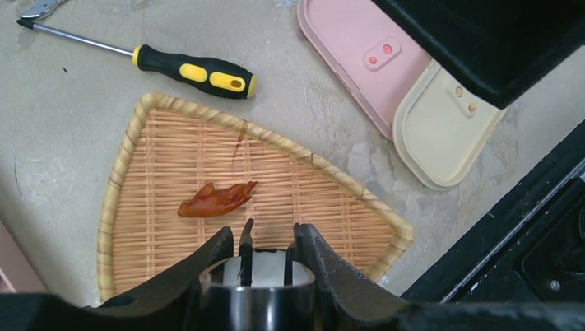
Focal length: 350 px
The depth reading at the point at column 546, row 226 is 13.9 inches.
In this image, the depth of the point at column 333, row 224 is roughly 11.2 inches.
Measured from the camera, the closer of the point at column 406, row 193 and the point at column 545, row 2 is the point at column 545, row 2.
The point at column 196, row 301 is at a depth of 3.1 inches.
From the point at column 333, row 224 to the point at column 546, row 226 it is 9.2 inches.
